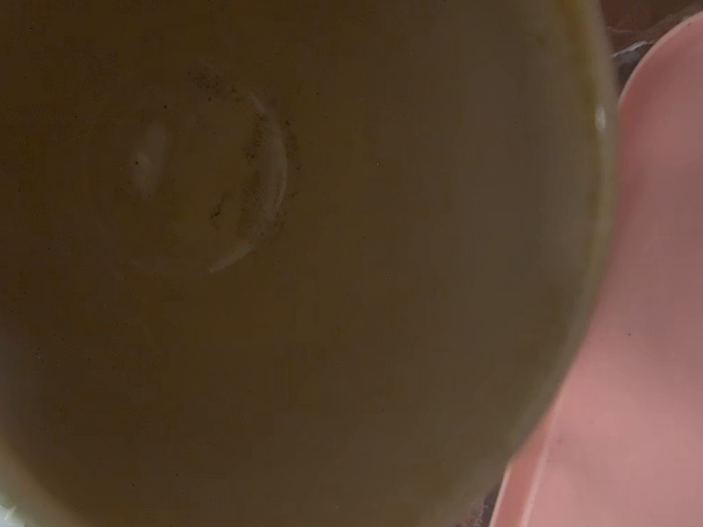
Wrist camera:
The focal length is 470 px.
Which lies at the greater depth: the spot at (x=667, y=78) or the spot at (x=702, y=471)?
The spot at (x=667, y=78)
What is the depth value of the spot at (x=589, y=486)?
9.8 inches
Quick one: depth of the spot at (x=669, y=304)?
8.9 inches
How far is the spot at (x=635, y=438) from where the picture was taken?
9.1 inches
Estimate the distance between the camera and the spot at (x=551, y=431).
10.8 inches
